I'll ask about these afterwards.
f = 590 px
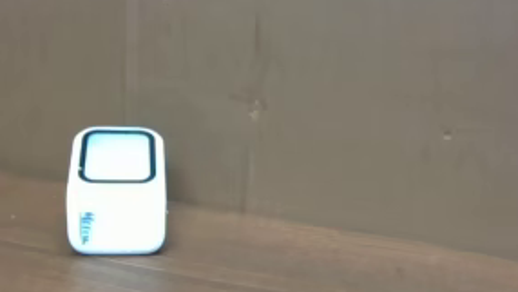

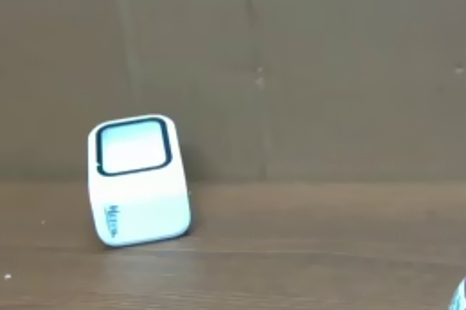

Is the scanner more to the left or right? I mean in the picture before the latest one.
left

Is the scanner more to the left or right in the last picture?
left

